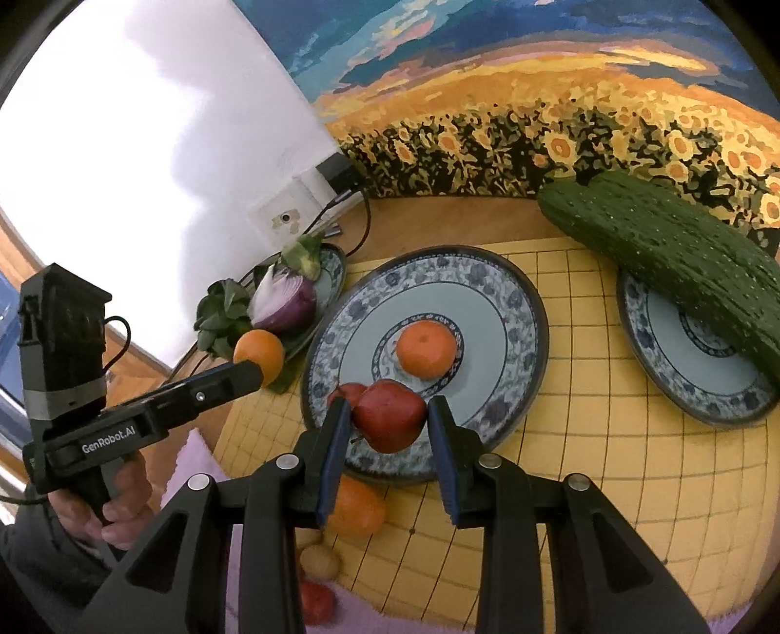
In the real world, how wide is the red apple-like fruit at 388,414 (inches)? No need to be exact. 1
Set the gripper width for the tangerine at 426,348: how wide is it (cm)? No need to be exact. 3
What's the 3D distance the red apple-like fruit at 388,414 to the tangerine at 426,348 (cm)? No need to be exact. 6
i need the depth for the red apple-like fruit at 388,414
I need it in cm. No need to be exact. 11
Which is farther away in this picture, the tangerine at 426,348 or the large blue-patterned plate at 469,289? large blue-patterned plate
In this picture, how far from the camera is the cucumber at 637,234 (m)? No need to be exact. 0.11
